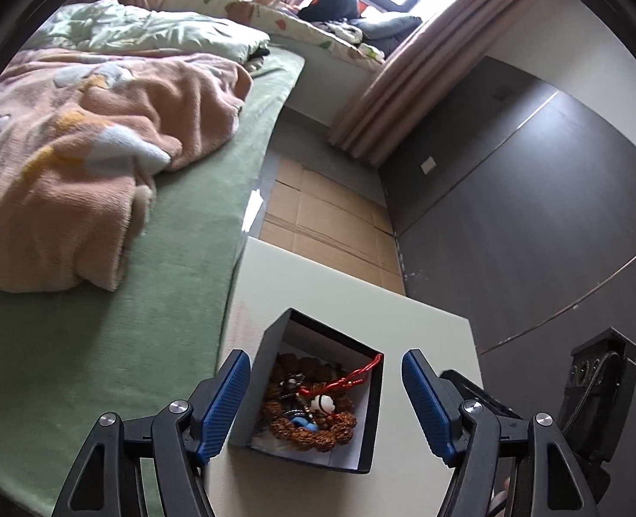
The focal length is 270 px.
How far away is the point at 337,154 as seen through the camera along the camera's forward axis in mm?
1614

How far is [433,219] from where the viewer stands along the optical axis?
1.147 meters

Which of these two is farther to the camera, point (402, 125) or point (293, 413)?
point (402, 125)

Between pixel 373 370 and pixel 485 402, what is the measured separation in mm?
109

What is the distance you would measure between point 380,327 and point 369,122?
1.441 metres

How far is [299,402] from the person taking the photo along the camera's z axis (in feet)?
0.636

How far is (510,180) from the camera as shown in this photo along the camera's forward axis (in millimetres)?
798

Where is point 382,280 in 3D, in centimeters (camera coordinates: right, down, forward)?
(27.5, 9.4, 111.9)

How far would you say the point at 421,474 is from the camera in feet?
0.740

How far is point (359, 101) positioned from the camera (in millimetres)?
1316

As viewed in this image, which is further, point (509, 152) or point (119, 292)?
point (509, 152)

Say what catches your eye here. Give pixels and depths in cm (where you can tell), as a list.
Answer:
- red string bracelet (357,377)
- dark wall (539,242): 63.9 cm
- pink blanket (84,164)
- black open box (368,432): 18.3 cm
- green sheet (119,328): 17.3 cm
- pale table (422,341): 36.1 cm

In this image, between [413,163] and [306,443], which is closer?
[306,443]

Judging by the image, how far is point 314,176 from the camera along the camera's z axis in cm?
132.5

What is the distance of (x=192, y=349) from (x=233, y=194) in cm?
21.0

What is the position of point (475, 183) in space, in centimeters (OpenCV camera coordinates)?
(66.9, -33.7, 96.9)

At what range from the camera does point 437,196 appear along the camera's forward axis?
1.171 m

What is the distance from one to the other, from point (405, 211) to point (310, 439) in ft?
4.408
